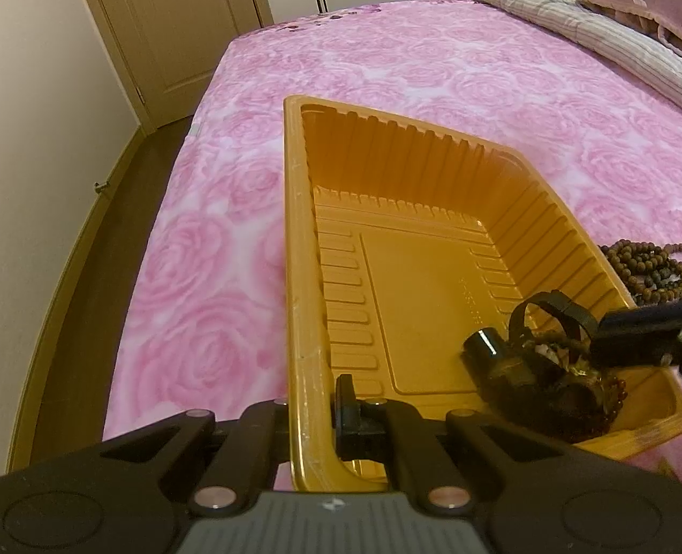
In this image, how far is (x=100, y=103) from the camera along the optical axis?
5.167 feet

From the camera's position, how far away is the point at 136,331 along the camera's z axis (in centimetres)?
28.9

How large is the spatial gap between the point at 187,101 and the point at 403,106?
6.314ft

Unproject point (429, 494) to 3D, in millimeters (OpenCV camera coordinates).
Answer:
(14, 35, 57)

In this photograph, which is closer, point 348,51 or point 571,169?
point 571,169

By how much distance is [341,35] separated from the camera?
32.71 inches

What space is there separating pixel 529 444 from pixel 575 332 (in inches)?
6.03

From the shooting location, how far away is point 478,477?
0.220 ft

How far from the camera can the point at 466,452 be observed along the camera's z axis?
74mm

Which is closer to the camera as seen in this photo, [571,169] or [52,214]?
[571,169]

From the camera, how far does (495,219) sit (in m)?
0.311

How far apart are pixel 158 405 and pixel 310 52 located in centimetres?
76.6

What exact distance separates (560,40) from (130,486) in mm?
1010

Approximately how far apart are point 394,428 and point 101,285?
1.465 meters

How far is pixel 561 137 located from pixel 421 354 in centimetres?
38.8

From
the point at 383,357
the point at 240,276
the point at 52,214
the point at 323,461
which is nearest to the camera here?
the point at 323,461

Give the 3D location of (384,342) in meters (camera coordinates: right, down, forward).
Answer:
(0.023, 0.034, 0.207)

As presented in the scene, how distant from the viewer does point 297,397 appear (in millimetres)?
112

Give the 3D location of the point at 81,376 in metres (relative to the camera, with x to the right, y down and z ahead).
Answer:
(-0.800, 0.301, 1.015)

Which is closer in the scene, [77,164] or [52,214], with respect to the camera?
[52,214]

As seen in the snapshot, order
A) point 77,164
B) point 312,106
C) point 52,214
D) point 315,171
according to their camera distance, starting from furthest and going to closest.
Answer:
point 77,164 → point 52,214 → point 315,171 → point 312,106

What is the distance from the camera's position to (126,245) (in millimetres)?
1392

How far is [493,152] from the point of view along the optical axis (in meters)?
0.302
